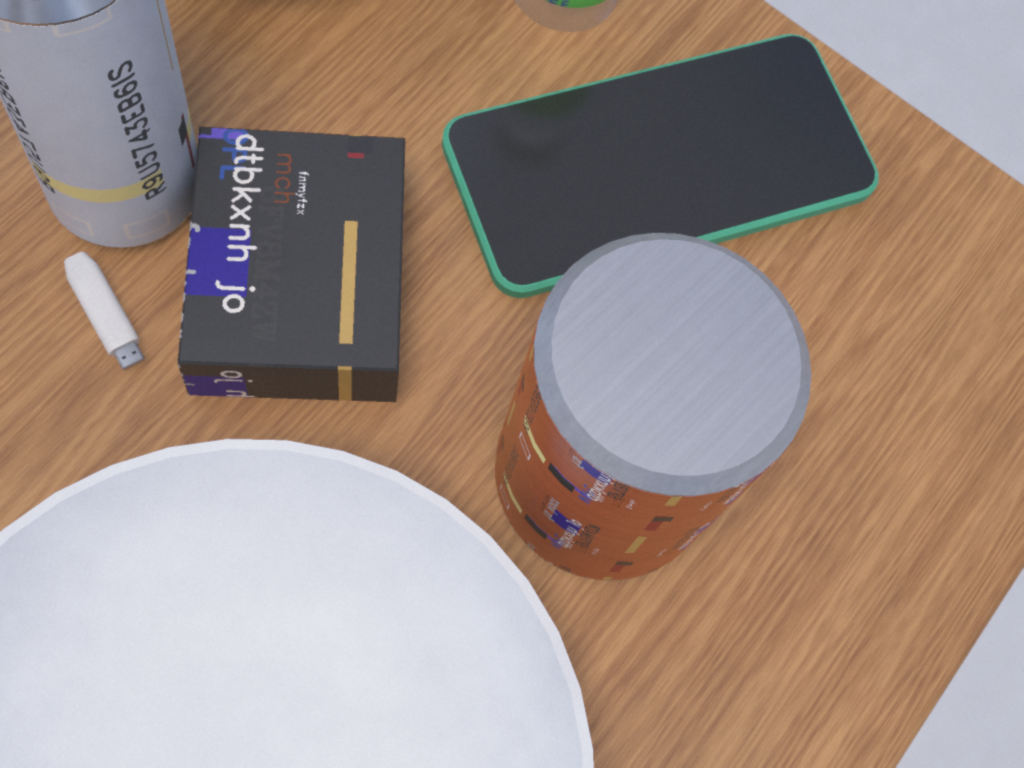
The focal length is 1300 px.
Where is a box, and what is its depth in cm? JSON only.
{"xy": [294, 266], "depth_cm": 41.9}
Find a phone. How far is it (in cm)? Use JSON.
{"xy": [657, 158], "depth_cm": 47.5}
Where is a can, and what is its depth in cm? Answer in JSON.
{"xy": [648, 403], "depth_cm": 33.0}
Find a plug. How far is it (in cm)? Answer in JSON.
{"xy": [103, 310], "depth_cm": 43.2}
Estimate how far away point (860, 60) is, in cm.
160.4
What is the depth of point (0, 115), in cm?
46.0
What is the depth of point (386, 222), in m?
0.428
